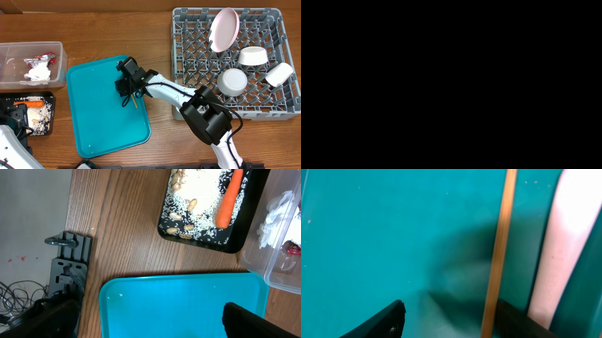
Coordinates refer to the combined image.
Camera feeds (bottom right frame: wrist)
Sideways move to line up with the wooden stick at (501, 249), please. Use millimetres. 34 to the right
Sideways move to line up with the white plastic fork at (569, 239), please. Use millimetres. 67 to the right
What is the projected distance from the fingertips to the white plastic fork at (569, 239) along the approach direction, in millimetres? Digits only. 9
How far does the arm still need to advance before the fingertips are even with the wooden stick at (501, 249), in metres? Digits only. 0.02
